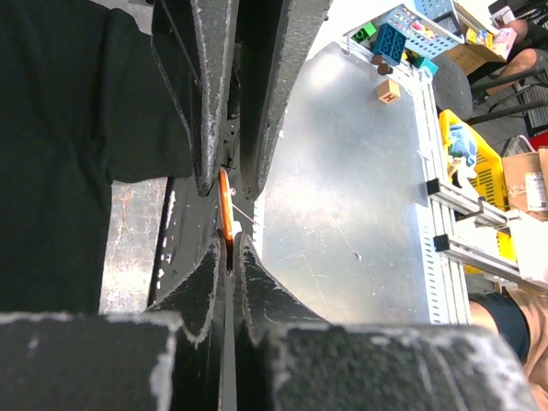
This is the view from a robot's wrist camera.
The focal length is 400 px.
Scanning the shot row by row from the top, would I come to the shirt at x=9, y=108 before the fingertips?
Yes.
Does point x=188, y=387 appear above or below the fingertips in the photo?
Below.
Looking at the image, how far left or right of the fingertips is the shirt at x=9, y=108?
21.5 centimetres to the left.
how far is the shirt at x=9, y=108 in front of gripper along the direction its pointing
22.5 centimetres.
